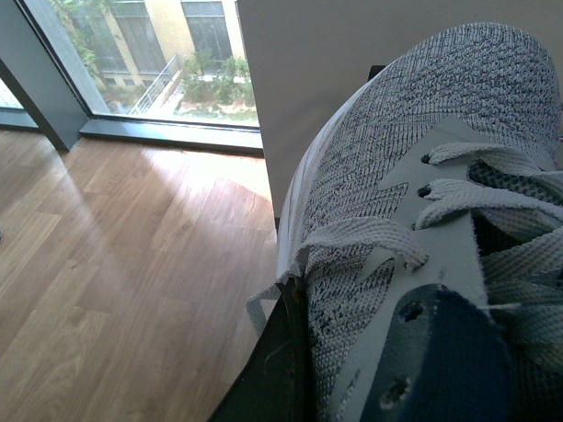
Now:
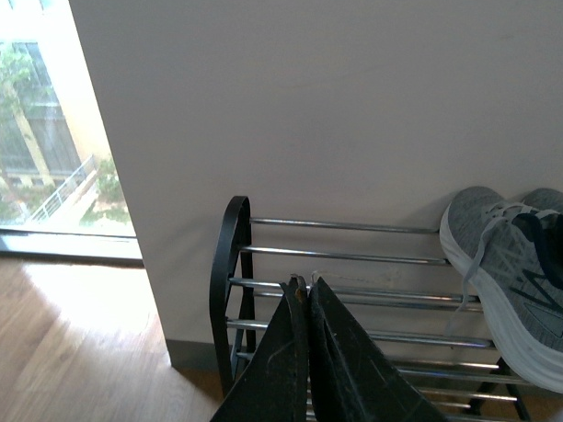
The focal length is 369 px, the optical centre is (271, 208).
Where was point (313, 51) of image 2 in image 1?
out of view
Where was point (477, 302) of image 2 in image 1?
out of view
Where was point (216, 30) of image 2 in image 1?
out of view
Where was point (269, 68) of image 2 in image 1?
out of view
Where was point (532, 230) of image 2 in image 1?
out of view
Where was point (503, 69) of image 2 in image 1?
out of view
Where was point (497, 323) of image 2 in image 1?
out of view
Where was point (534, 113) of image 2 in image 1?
out of view
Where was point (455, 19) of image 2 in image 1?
out of view
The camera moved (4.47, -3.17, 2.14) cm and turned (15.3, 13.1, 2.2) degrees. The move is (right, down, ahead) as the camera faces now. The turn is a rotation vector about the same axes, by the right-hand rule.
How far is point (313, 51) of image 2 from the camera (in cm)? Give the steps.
Match in image 1: out of view, so can't triangulate
Depth ≈ 40.8 cm
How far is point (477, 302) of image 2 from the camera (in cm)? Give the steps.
Match in image 1: out of view, so can't triangulate
Depth ≈ 39.0 cm
